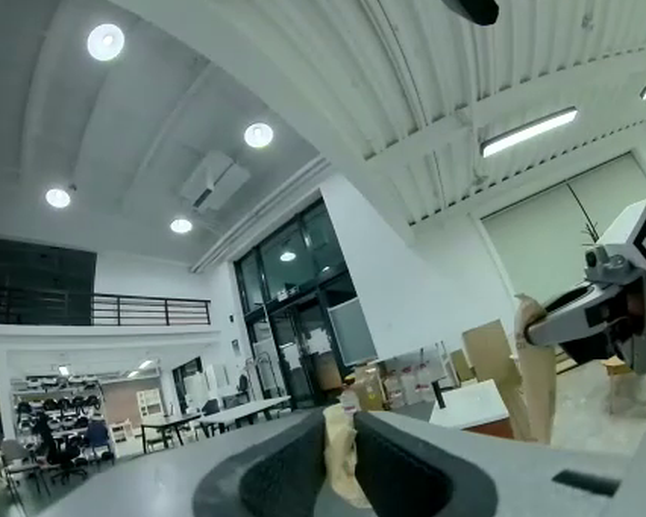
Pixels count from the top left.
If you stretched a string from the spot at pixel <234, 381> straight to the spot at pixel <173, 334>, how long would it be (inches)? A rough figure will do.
Estimated: 68 in.
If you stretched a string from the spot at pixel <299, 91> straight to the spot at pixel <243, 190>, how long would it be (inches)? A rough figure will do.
Estimated: 158 in.
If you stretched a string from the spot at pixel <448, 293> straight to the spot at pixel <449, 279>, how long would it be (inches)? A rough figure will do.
Estimated: 8 in.
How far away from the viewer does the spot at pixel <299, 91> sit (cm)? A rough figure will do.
The spot at pixel <299, 91> sits about 112 cm away.
